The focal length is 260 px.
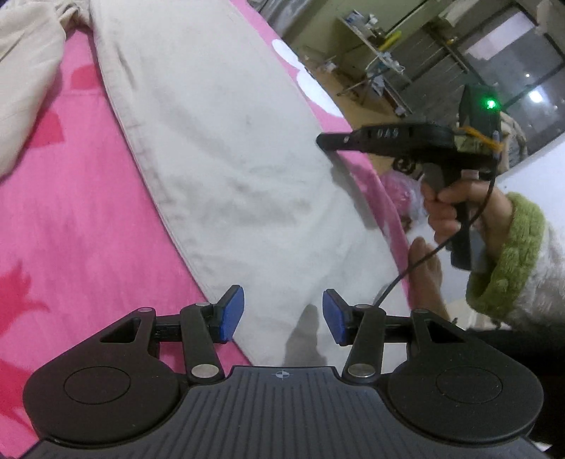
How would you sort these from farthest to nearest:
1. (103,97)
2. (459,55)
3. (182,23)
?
(459,55) → (182,23) → (103,97)

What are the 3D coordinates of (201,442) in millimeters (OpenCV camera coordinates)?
(-16, 41, 38)

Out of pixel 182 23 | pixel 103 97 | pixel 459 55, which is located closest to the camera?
pixel 103 97

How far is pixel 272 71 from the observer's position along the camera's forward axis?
0.33m

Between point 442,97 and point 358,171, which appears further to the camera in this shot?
point 442,97

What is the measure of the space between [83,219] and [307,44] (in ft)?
6.81

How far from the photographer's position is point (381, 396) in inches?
2.07

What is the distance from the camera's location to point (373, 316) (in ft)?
0.31

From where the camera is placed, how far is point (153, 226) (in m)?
0.17

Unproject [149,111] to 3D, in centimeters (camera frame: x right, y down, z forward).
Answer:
(-11.4, -10.2, 18.5)

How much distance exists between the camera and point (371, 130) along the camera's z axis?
0.24 meters

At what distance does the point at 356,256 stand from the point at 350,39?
2.14 metres

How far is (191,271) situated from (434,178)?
0.24 metres

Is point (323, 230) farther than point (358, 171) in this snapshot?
No

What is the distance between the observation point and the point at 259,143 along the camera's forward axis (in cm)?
24.6

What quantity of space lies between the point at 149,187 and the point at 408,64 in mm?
3012

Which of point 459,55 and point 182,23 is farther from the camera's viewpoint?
point 459,55

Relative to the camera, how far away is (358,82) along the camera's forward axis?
2.08 metres

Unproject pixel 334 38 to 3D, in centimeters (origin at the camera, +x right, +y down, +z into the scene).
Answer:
(38.9, -151.2, 161.8)

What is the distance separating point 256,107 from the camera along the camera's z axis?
269 mm

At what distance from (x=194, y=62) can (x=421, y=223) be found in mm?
1325

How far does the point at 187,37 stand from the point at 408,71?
2.83 meters

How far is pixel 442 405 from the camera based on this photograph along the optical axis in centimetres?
4.4
